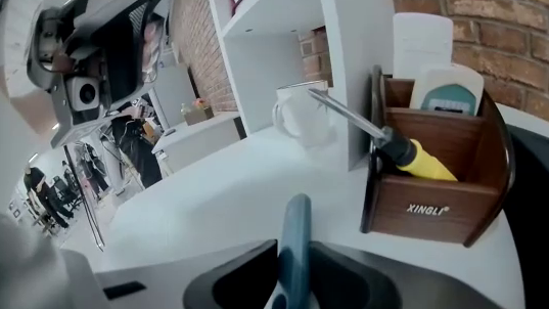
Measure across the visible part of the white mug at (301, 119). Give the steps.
True span: about 8.9 cm
Edges: (299, 83), (303, 145)
Apparent span = sqrt((303 - 299)^2 + (145 - 83)^2) = 62 px
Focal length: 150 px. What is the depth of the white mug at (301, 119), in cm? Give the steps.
Depth = focal length * true span / apparent span = 150 * 8.9 / 62 = 21.5 cm
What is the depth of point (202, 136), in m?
0.839
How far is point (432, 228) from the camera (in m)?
0.087
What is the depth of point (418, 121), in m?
0.096
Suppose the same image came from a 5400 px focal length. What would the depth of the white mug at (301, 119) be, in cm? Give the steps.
Depth = focal length * true span / apparent span = 5400 * 8.9 / 62 = 775.2 cm
